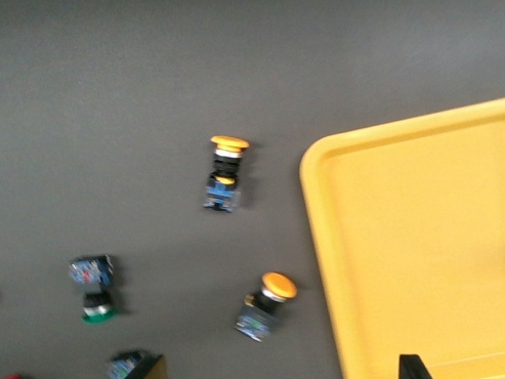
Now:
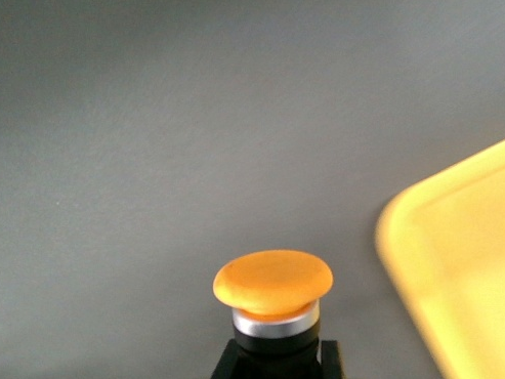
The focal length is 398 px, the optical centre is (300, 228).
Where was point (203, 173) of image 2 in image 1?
[198, 94]
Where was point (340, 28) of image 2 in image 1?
[312, 31]
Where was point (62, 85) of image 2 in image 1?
[118, 3]
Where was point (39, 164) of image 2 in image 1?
[80, 51]
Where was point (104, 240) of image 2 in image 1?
[111, 120]
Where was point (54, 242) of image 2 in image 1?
[71, 111]
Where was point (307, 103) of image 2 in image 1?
[279, 70]
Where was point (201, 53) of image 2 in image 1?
[221, 16]
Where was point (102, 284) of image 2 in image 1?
[98, 152]
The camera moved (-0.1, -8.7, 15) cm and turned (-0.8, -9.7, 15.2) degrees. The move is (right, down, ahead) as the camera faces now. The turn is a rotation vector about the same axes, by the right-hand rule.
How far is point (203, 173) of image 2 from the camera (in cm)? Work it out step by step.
Same point in image 1: (198, 94)
Lens distortion: small
Corrected for the turn = (198, 94) rotated by (0.8, 9.7, -15.2) degrees = (235, 114)
Disparity in y = 114 − 173 = -59 px
Pixels from centre = 114 − 228 = -114 px
Depth = (focal length × move down − pixels from centre × move ahead) / disparity = (398 × (-8.7) − (-114) × 15) / (-59) = (-3462.6 − (-1710)) / (-59) = -1752.6 / (-59) = 29.7 cm
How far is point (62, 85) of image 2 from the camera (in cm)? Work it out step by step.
Same point in image 1: (118, 3)
Lens distortion: small
Corrected for the turn = (118, 3) rotated by (0.8, 9.7, -15.2) degrees = (144, 55)
Disparity in x = 144 − 62 = 82 px
Pixels from centre = 144 − 300 = -156 px
Depth = (focal length × move right − pixels from centre × move ahead) / disparity = (398 × (-0.1) − (-156) × 15) / 82 = (-39.8 − (-2340)) / 82 = 2300.2 / 82 = 28.1 cm
